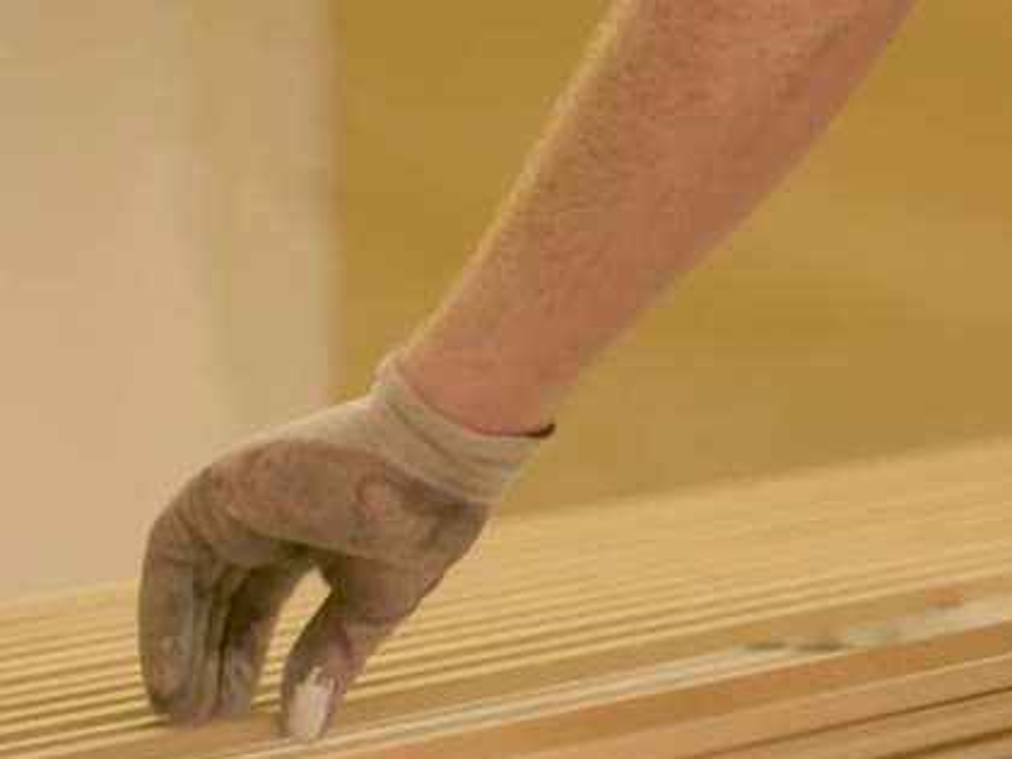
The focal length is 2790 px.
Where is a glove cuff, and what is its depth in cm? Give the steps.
Position in the image: (444, 442)
Edge pixels: (369, 403), (512, 478)
Size in pixels = √((512 - 369)² + (478 - 403)²) = 161 px
Physical size ≈ 6.6 cm
Distance = focal length × physical size / size in pixels = 2790 × 6.6 / 161 = 114.4 cm
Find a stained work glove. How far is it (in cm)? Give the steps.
Position in the image: (297, 524)
Edge pixels: (148, 683), (543, 437)
Size in pixels = √((543 - 148)² + (683 - 437)²) = 465 px
Physical size ≈ 19.6 cm
Distance = focal length × physical size / size in pixels = 2790 × 19.6 / 465 = 117.6 cm
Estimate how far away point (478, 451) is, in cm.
114.6
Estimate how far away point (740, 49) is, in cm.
105.3
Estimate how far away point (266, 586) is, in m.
1.236
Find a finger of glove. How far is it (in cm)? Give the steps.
Position in the image: (179, 615)
Edge pixels: (177, 716), (179, 509)
Size in pixels = √((179 - 177)² + (716 - 509)²) = 207 px
Physical size ≈ 8.9 cm
Distance = focal length × physical size / size in pixels = 2790 × 8.9 / 207 = 120.0 cm
